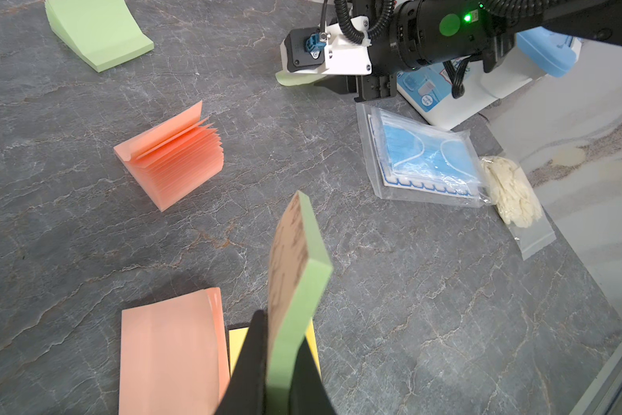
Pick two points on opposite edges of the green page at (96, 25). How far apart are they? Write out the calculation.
Actual span ≈ 7.8 cm
Opposite edges: (66, 43), (127, 8)
Span in the image = √((127 - 66)² + (43 - 8)²) = 70 px
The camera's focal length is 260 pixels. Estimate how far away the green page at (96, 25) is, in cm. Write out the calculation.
Distance = focal length · actual span / span in the image = 260 · 7.8 / 70 = 29.0 cm
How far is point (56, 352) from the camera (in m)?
0.188
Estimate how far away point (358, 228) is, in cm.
32.7
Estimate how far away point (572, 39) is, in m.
0.385
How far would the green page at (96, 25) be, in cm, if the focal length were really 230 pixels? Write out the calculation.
Distance = focal length · actual span / span in the image = 230 · 7.8 / 70 = 25.6 cm
